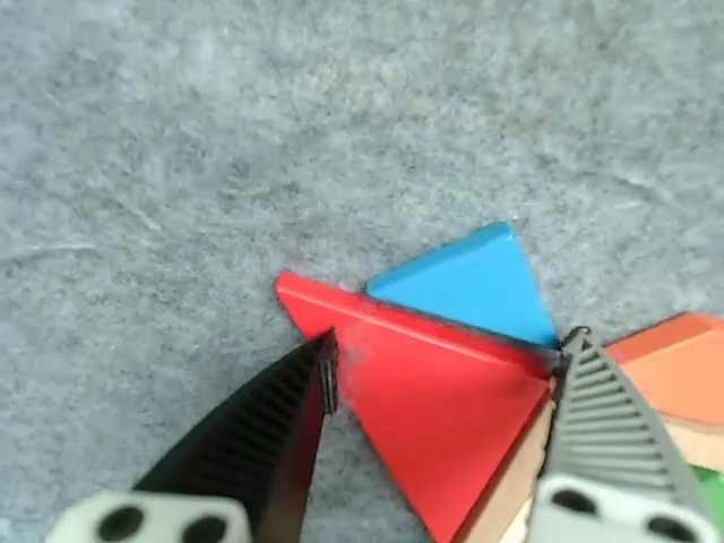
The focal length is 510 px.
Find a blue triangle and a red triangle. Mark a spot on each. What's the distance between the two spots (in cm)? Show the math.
Blue triangle: pixel (471, 283), depth: about 11.2 cm
Red triangle: pixel (442, 397), depth: about 12.6 cm
Difference in the image plane: about 2.9 cm
Depth difference = 12.6 - 11.2 = 1.4 cm
Straight-line distance = sqrt(difference in the image plane^2 + depth difference^2) = sqrt(2.9^2 + 1.4^2) = 3.2 cm
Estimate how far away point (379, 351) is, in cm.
12.1
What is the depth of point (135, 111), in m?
0.11
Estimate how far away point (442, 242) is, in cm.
11.8
